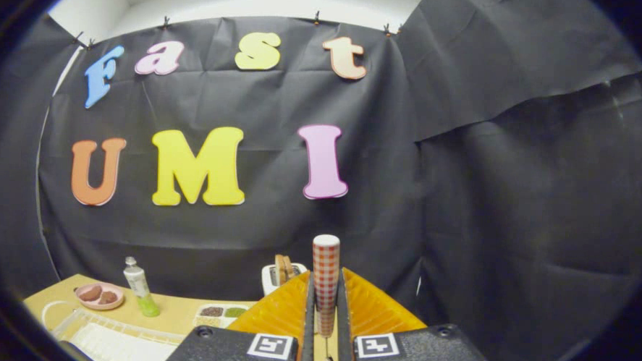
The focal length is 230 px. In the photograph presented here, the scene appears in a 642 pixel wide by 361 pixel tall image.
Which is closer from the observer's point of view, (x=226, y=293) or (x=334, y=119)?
(x=226, y=293)

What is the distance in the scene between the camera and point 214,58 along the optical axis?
0.776 metres

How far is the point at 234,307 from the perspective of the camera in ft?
1.911

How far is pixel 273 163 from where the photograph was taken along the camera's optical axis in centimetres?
80.4

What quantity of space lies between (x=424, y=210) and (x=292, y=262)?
1.861ft

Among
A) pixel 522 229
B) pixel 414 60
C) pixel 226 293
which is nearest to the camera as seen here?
pixel 522 229

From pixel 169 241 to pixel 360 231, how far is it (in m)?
0.713

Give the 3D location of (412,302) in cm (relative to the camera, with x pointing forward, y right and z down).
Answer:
(86.1, 40.9, 64.0)

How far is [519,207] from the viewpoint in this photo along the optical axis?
446 mm

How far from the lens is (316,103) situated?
2.866 feet

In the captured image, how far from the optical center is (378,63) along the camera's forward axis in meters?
0.927

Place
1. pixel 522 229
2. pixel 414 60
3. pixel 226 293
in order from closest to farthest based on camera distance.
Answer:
pixel 522 229 → pixel 226 293 → pixel 414 60

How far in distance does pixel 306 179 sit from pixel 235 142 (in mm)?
296

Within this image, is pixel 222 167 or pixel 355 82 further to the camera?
pixel 355 82

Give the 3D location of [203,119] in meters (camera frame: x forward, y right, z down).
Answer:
(0.752, -0.432, -0.255)

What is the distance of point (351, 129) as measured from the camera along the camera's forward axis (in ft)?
2.844

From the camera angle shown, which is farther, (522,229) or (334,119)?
(334,119)

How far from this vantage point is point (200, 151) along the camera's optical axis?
74.0cm

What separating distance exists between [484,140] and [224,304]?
3.283 ft

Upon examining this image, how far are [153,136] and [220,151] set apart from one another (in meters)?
0.296

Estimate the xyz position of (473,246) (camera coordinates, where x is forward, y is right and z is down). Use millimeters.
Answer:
(606, 491, 245)

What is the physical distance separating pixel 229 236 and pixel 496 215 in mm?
852

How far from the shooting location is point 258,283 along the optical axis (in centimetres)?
73.3
